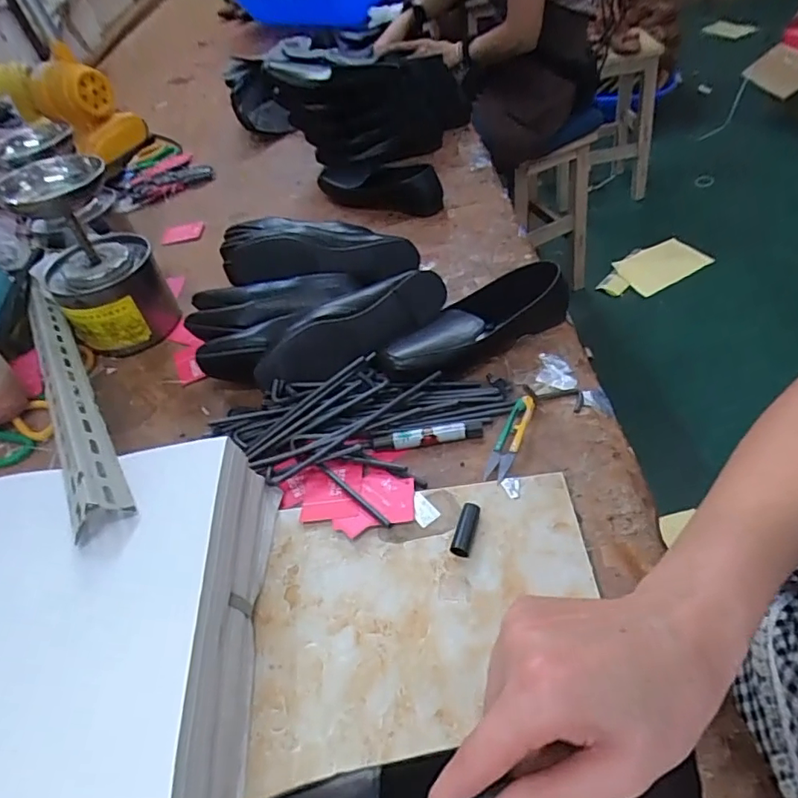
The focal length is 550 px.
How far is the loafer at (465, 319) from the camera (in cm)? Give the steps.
Edges: (383, 369), (565, 281)
Actual size ~ 22.7 cm
Size in the image = sqrt((565 - 383)**2 + (369 - 281)**2) = 202 px
Distance = focal length * actual size / size in the image = 550 * 22.7 / 202 = 61.8 cm
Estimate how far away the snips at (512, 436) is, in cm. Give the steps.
Edges: (527, 392), (488, 479)
Actual size ~ 9.1 cm
Size in the image = sqrt((527 - 488)**2 + (479 - 392)**2) = 95 px
Distance = focal length * actual size / size in the image = 550 * 9.1 / 95 = 52.7 cm
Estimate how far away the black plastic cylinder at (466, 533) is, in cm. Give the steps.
Edges: (473, 503), (458, 556)
Actual size ~ 4.7 cm
Size in the image = sqrt((473 - 458)**2 + (556 - 503)**2) = 55 px
Distance = focal length * actual size / size in the image = 550 * 4.7 / 55 = 47.0 cm
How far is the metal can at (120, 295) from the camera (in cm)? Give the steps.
Edges: (92, 240), (144, 349)
Actual size ~ 16.8 cm
Size in the image = sqrt((144 - 92)**2 + (349 - 240)**2) = 121 px
Distance = focal length * actual size / size in the image = 550 * 16.8 / 121 = 76.4 cm
